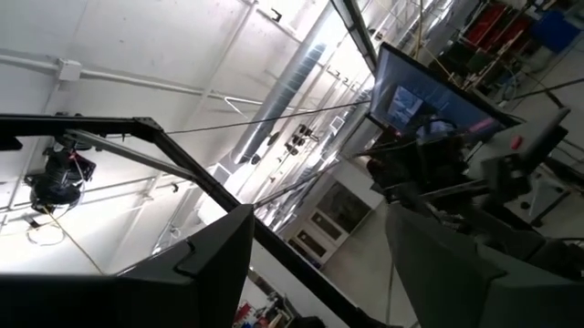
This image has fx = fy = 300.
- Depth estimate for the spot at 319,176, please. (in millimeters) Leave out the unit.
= 5589
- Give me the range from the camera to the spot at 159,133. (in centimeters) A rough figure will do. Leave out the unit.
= 83
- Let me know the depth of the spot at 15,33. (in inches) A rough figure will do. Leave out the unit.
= 67
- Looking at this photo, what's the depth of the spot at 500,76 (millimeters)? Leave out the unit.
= 5054
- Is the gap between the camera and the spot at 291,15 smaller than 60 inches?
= no
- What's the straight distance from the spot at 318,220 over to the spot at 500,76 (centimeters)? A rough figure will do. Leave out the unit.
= 405
